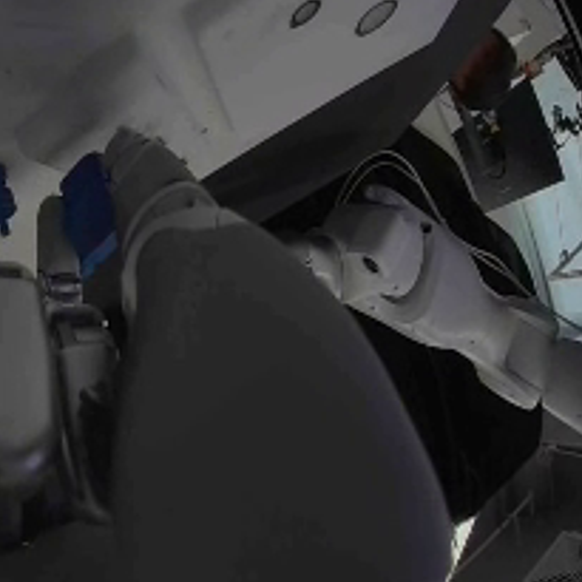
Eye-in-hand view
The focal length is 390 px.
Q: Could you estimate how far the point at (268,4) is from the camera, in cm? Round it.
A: 12cm
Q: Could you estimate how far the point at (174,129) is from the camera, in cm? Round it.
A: 16cm
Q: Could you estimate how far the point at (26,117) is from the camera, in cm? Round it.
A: 10cm
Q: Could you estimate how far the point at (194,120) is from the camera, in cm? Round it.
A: 17cm
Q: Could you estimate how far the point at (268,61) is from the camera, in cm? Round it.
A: 15cm
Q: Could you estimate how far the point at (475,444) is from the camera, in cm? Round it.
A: 139cm
